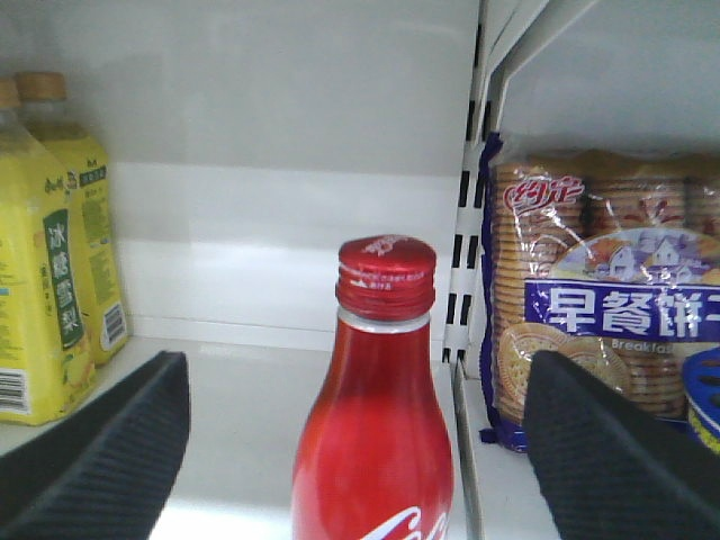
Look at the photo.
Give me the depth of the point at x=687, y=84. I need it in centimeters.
Approximately 35.9 centimeters.
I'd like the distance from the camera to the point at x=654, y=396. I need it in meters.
Estimated at 0.324 meters.
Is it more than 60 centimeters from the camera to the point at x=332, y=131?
No
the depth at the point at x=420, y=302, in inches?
About 5.9 inches.
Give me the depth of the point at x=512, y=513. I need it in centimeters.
The depth is 30.3 centimeters.
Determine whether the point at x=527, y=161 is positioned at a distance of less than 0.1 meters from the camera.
No
